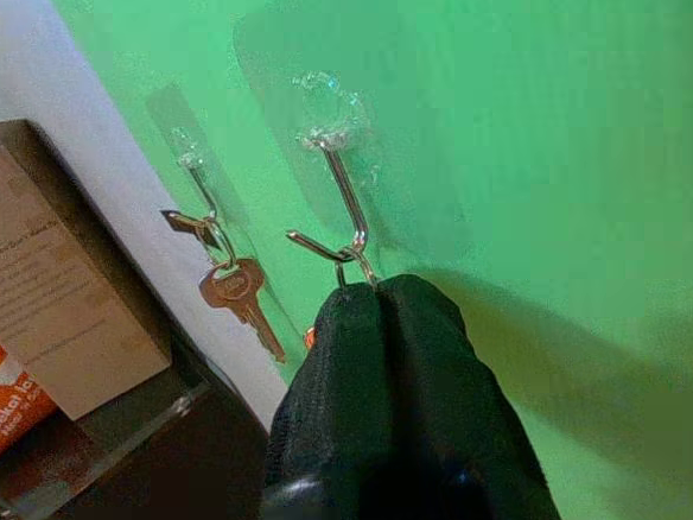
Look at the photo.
true distance pixel (412, 222) to the brass key near (243, 300) = 11.3 cm.
larger camera distance the brass key near (243, 300) or pixel (25, 328) = Pixel (25, 328).
distance camera to pixel (89, 388) = 68.5 cm.
pixel (100, 68) depth (from camera) = 22.2 cm.
depth of pixel (39, 407) = 70.2 cm.
pixel (326, 38) to pixel (673, 356) dist = 8.0 cm.
farther one between pixel (412, 222) and pixel (673, 356) = Pixel (412, 222).
